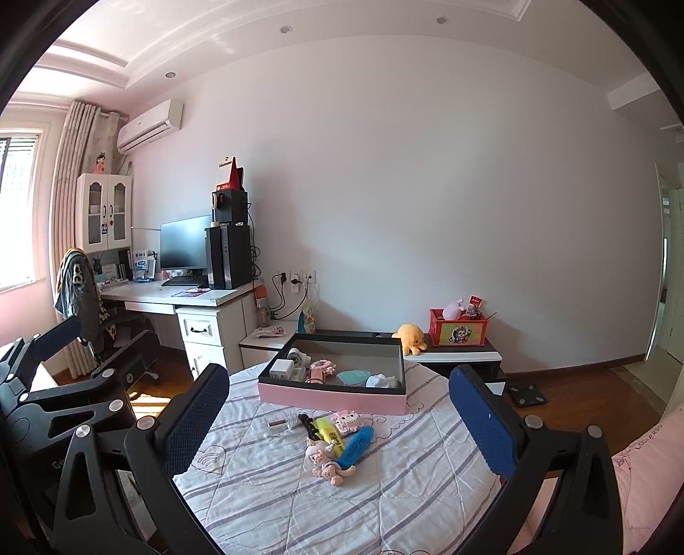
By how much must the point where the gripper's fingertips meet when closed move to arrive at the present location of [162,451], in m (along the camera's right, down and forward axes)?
(-0.053, 0.011, -0.075)

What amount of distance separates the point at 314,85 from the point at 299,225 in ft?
3.405

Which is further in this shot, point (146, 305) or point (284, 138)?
point (284, 138)

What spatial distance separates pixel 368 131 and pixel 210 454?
172.9cm

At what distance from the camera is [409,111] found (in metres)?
1.353

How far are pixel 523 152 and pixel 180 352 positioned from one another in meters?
3.164

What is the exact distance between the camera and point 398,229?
1.522 m

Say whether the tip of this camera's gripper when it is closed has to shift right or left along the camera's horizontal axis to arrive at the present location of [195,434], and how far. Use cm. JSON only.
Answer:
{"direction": "left", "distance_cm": 5.1}

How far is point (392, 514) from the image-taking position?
0.228 metres

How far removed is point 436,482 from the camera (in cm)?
27.1

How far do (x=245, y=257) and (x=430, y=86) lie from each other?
169.2 centimetres

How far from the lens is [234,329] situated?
1.386 meters

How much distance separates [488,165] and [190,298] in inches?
76.61

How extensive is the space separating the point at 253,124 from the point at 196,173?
0.585 m

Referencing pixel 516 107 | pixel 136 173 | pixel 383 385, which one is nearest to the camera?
pixel 383 385

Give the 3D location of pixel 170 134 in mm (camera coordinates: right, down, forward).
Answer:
(-1448, -1384, 1647)

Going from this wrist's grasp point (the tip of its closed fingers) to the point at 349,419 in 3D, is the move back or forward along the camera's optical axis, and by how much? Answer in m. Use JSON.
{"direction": "forward", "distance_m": 0.272}

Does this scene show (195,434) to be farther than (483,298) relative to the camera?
No

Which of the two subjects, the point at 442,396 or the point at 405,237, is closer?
the point at 442,396

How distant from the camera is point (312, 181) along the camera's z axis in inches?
61.01

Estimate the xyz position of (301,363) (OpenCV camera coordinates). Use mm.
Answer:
(-81, 164, 587)

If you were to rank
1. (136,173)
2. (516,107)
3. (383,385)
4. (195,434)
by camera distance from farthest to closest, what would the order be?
(136,173) > (516,107) > (383,385) > (195,434)

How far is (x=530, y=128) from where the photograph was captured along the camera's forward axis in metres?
1.197

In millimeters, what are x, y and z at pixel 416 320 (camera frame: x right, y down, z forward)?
(505, 178, 1610)

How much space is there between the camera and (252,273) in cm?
164.2

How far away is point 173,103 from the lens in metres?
1.449

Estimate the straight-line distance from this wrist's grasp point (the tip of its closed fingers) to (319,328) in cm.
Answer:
161.6
